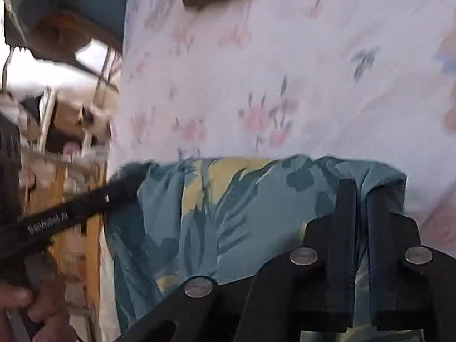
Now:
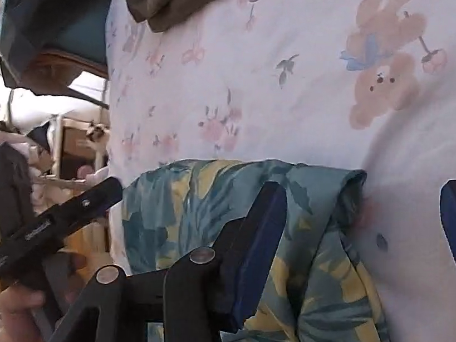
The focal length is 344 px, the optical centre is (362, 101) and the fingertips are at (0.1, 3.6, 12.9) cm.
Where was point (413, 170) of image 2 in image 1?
out of view
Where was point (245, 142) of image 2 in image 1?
[301, 137]
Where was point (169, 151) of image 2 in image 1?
[193, 138]
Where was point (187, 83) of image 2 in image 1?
[224, 66]
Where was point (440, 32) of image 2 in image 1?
out of view
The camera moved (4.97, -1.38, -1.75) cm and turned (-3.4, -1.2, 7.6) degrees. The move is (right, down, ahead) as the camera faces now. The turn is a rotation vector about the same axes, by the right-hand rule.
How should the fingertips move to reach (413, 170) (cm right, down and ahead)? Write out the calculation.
Match in image 1: out of view, so can't triangulate
Depth by eye ≈ 15.3 cm
Right of the camera = (x - centre x) * depth / focal length = (413 - 362) * 15.3 / 344 = 2.3 cm
Down from the camera = (y - centre y) * depth / focal length = (170 - 101) * 15.3 / 344 = 3.1 cm
Offset = (right, down, depth) - fingertips = (2.3, 3.1, 15.3) - (0.1, 3.6, 12.9) = (2.2, -0.5, 2.4) cm
Is that point where the fingertips would close? no
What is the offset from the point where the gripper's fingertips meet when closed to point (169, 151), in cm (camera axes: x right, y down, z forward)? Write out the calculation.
Match in image 1: (193, 138)
Lens distortion: too large to triangulate
Depth by eye ≈ 28.8 cm
Right of the camera ≈ -18.4 cm
Down from the camera ≈ 4.8 cm
Offset = (right, down, depth) - fingertips = (-18.4, 4.8, 28.8) - (0.1, 3.6, 12.9) = (-18.5, 1.2, 15.9) cm
Is that point where the fingertips would close? no
